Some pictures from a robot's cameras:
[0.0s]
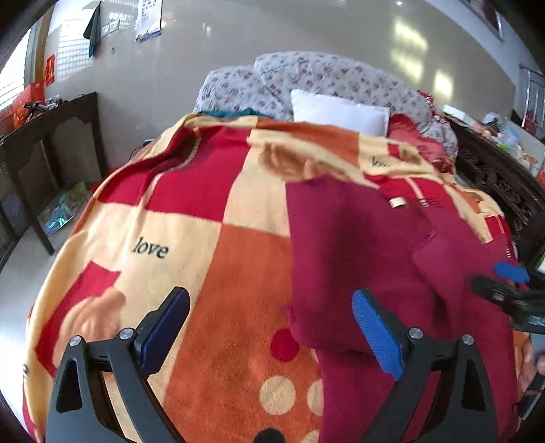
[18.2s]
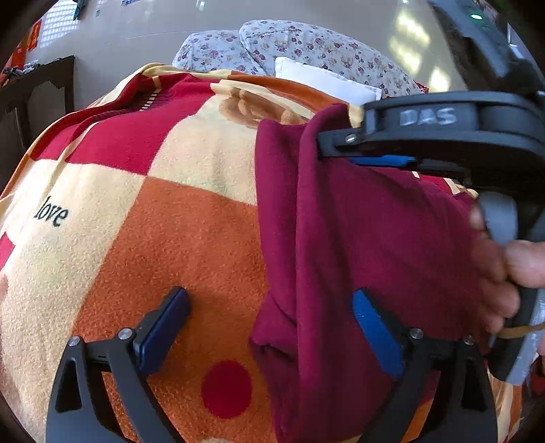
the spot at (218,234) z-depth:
12.9 cm
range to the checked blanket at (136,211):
11.9 cm
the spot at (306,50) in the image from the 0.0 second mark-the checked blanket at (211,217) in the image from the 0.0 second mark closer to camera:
The checked blanket at (211,217) in the image from the 0.0 second mark
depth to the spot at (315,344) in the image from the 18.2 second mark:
9.2 cm
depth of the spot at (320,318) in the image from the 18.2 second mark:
9.7 cm
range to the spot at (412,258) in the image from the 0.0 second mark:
21.3 cm
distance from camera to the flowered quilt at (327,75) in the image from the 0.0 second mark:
67.1 cm
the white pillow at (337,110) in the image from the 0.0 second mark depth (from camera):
66.5 cm
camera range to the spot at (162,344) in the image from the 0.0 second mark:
7.1 cm
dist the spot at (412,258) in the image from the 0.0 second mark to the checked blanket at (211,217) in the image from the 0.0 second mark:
25.2 cm
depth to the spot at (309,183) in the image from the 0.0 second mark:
25.2 cm
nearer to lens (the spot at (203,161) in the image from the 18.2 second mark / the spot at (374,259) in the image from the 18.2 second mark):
The spot at (374,259) in the image from the 18.2 second mark
